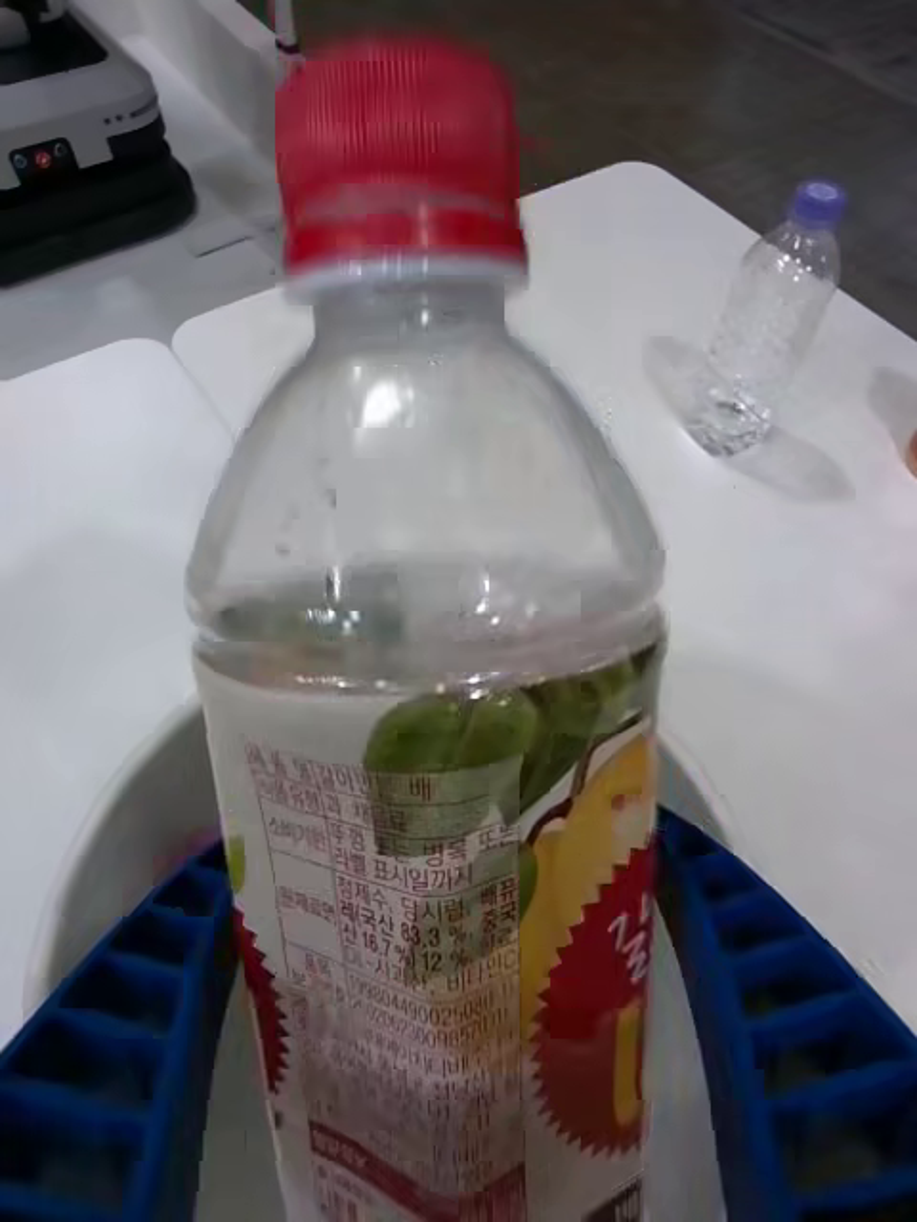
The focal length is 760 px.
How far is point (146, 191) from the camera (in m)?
1.942
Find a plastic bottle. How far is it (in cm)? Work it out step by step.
Position in the image: (778, 298)
Edge pixels: (709, 452), (829, 184)
Size in the image = √((829 − 709)² + (452 − 184)²) = 294 px
Real size ≈ 20.6 cm
Distance from the camera = focal length × real size ÷ size in the image = 760 × 20.6 ÷ 294 = 53.3 cm
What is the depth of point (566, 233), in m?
0.789
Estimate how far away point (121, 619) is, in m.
0.524
